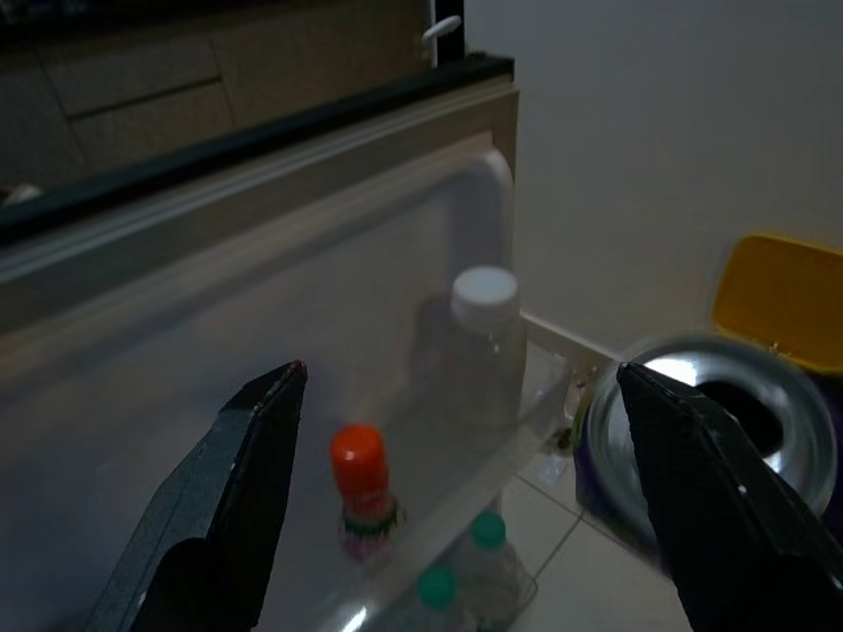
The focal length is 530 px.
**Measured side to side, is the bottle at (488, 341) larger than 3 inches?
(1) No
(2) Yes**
(1) No

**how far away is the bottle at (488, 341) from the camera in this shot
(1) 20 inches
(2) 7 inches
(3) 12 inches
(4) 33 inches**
(3) 12 inches

